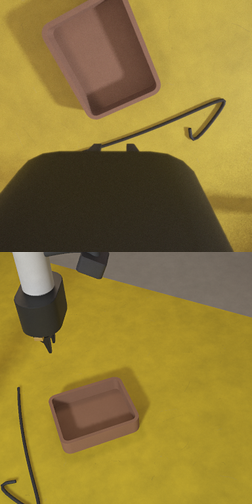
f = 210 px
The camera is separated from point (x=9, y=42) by thirty-three centimetres.
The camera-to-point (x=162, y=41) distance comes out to thirty-three centimetres.
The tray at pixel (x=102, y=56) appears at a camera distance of thirty-four centimetres.
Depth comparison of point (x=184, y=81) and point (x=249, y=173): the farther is point (x=249, y=173).
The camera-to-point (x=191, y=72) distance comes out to thirty-five centimetres.
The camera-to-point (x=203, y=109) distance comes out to thirty-eight centimetres.
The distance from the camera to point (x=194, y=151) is forty-two centimetres.
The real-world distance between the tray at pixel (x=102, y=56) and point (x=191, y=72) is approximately fifteen centimetres.
